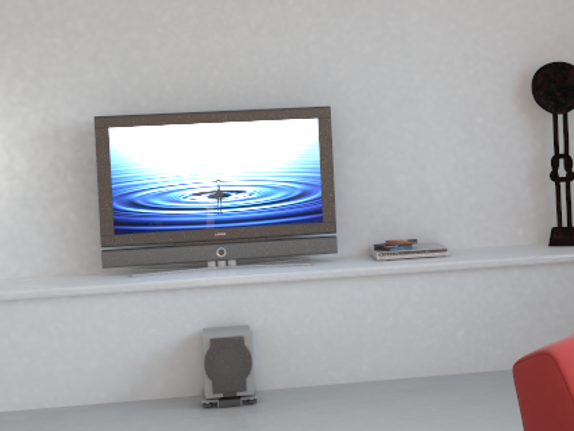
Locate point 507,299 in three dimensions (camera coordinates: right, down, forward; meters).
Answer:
(1.27, 0.48, 6.84)

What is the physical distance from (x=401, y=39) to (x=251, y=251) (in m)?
1.59

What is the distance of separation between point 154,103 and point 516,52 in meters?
2.24

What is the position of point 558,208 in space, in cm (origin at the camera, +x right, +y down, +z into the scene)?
(166, -4, 722)

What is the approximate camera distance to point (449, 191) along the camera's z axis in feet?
24.2

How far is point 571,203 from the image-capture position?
744cm

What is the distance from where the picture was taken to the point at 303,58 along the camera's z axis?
7269mm

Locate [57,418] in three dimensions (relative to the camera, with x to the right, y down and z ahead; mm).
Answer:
(-1183, 1049, 6462)

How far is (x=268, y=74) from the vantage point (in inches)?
286

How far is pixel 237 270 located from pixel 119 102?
1247 millimetres

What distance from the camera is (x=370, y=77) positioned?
7.30m

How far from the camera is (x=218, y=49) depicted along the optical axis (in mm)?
7232

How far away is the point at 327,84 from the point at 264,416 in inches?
85.1

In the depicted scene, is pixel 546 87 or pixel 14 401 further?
pixel 546 87

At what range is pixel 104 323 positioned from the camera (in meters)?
6.70

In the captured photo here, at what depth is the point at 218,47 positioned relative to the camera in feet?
23.7

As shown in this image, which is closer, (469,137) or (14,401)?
(14,401)

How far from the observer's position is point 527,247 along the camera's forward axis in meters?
7.24

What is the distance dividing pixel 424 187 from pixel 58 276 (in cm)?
224

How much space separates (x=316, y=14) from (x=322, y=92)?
48cm
